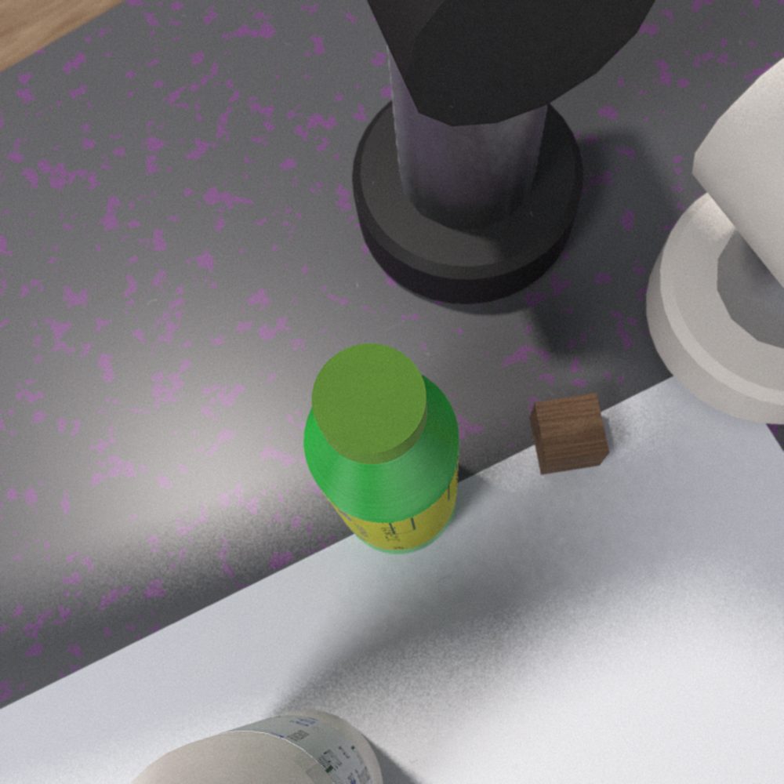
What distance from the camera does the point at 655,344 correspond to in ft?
1.266

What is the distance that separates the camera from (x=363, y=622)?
14.36 inches

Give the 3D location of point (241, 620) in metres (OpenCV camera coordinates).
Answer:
(-0.061, 0.092, 0.368)

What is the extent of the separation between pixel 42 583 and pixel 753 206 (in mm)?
307

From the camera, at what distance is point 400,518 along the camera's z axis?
283 mm

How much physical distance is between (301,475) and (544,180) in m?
0.160

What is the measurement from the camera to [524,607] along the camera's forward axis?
363 mm

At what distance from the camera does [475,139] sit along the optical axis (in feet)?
1.013

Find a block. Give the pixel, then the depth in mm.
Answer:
(568, 433), 356 mm

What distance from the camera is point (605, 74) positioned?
1.410 ft

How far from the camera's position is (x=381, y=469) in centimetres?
25.3

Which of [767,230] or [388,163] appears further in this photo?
[388,163]

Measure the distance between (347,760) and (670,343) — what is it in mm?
203

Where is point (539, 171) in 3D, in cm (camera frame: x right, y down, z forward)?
(6.2, -9.2, 37.9)

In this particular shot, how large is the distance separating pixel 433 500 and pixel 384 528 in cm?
2.4

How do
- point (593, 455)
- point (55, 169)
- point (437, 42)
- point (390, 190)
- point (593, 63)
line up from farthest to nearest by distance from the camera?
point (55, 169)
point (390, 190)
point (593, 455)
point (593, 63)
point (437, 42)

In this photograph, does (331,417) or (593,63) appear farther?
(593,63)

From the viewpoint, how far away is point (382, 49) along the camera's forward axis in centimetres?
44.1
